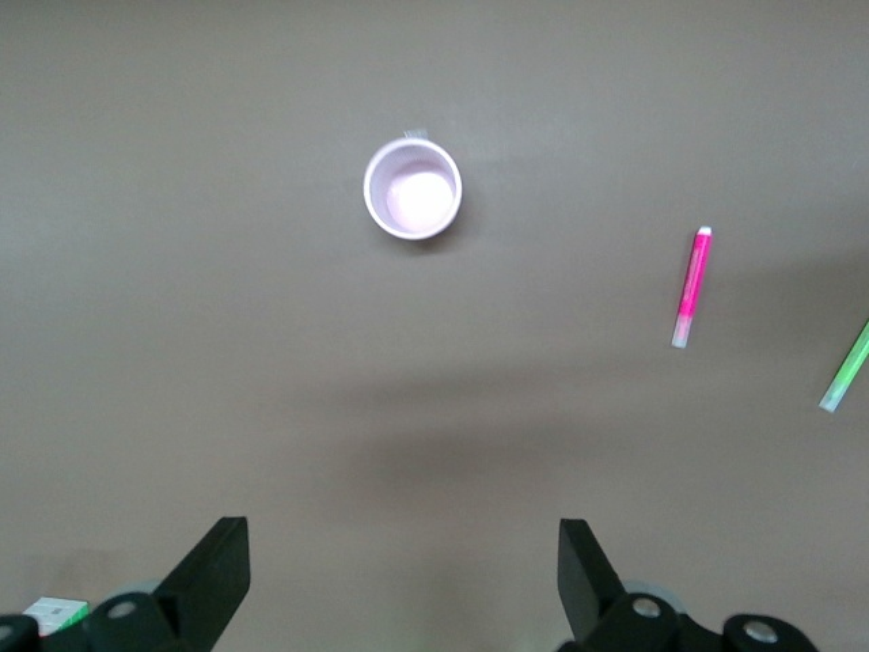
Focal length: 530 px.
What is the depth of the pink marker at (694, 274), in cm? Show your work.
Real size ≈ 13.3 cm
Edges: (678, 347), (706, 227)
Size in the image = √((706 - 678)² + (347 - 227)²) = 123 px
Distance = focal length · real size / size in the image = 530 · 13.3 / 123 = 57.3 cm
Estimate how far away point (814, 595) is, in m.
0.63
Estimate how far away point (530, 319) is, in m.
0.59
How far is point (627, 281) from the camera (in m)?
0.58
